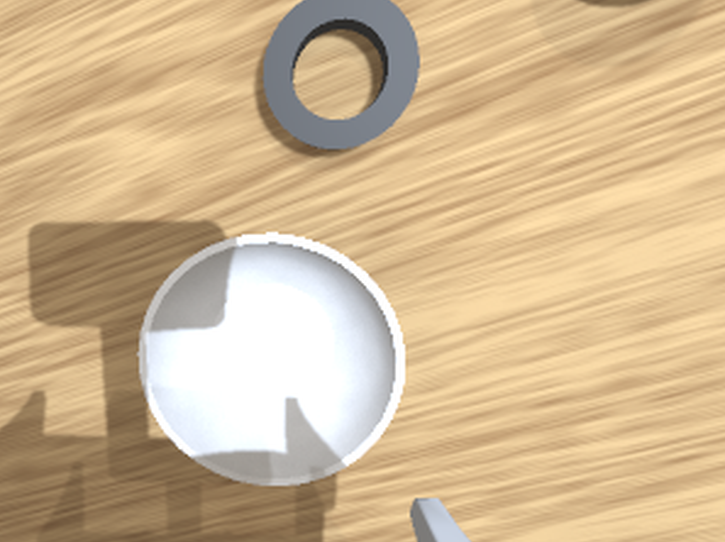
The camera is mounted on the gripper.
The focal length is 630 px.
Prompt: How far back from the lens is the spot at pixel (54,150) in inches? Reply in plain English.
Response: 9.3 inches, roughly.

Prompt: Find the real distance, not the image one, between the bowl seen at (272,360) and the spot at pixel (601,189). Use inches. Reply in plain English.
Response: 5.3 inches

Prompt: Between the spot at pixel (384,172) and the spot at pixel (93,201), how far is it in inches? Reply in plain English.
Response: That's roughly 4.5 inches.

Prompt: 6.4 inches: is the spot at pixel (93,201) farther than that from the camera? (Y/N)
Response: Y

